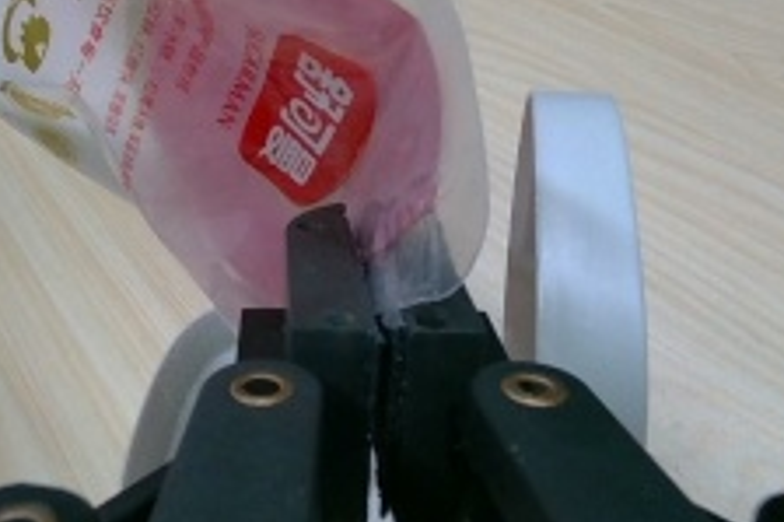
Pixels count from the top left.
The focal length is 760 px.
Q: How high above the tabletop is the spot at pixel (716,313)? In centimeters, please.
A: Its height is 0.0 centimeters.
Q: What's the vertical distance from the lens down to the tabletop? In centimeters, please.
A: The camera is at 25.5 centimeters.
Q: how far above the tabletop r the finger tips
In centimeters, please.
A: The drop is 16.7 centimeters.
